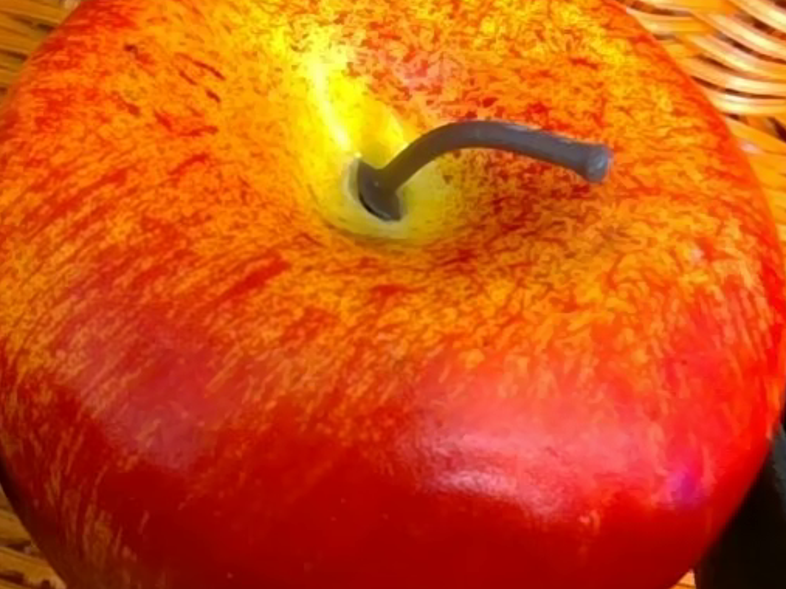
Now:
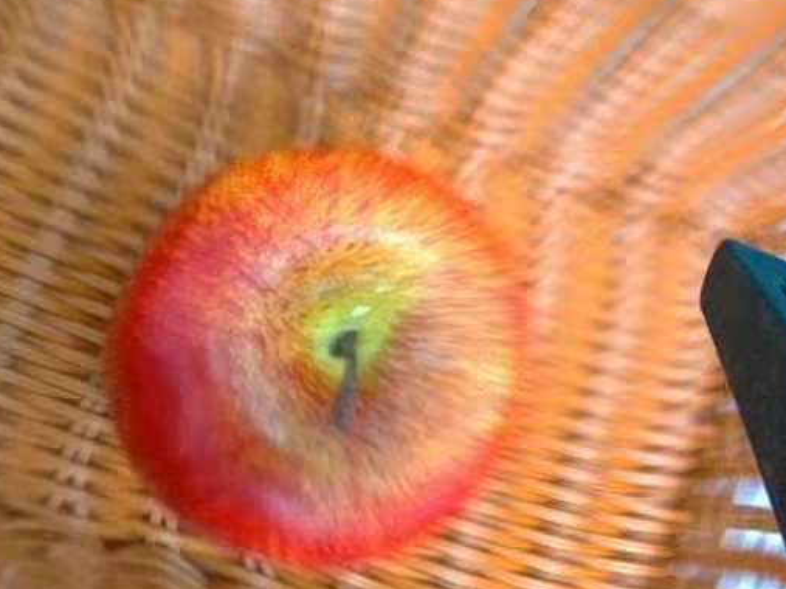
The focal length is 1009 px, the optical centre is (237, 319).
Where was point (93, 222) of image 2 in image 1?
hidden
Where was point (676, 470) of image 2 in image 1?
out of view
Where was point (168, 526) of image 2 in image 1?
out of view
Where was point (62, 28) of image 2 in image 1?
out of view
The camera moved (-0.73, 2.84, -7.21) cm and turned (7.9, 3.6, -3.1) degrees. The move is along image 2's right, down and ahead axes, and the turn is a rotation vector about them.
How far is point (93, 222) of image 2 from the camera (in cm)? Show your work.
Match in image 1: hidden, so can't triangulate
Estimated depth ≈ 24.2 cm
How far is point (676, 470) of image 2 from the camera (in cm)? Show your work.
Match in image 1: out of view, so can't triangulate
Estimated depth ≈ 25.8 cm
